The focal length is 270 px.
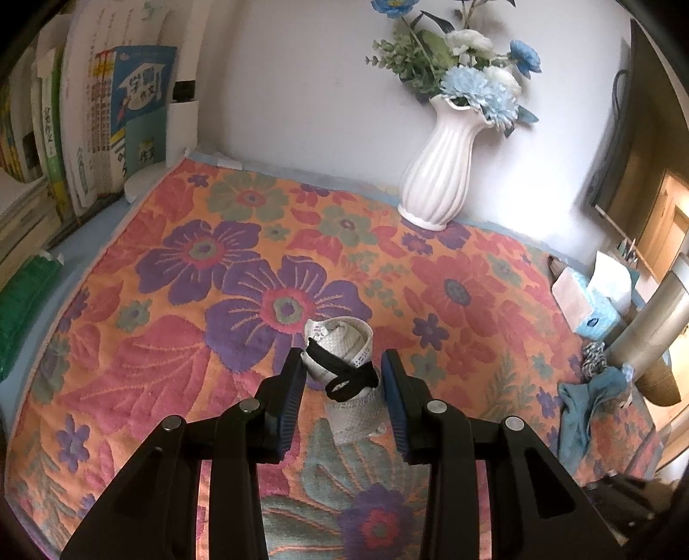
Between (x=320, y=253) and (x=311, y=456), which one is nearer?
(x=311, y=456)

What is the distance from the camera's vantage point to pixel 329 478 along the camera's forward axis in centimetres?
10.5

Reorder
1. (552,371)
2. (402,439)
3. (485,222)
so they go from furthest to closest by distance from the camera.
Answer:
(485,222) > (552,371) > (402,439)

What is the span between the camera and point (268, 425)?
7.1 cm

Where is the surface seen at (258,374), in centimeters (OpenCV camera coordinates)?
(-4.7, 4.9, 13.9)

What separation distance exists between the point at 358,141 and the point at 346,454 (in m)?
0.40

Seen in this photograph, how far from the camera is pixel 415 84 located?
0.24 m

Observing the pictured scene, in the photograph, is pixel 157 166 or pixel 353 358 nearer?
pixel 353 358

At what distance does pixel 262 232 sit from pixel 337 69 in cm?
27.5

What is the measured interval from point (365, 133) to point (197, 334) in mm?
363

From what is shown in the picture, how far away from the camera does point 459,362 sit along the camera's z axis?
0.591 feet

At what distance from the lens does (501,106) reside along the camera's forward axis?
0.21m

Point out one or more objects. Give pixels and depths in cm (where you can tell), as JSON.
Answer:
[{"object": "floral cloth", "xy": [451, 293], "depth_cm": 24.1}, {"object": "lace roll", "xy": [344, 362]}, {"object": "plain pale wall", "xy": [301, 86], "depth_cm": 30.2}]

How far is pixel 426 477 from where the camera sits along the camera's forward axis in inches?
4.45

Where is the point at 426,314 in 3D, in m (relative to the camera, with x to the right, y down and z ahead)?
(0.070, 0.022, 0.211)

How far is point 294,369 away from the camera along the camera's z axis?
0.10 metres

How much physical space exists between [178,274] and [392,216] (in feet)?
0.85

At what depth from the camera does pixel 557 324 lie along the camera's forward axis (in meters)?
0.25
